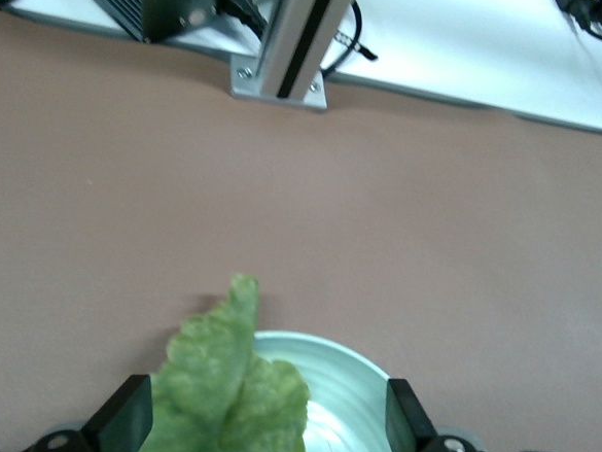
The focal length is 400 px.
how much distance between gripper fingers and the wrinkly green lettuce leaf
About 37 mm
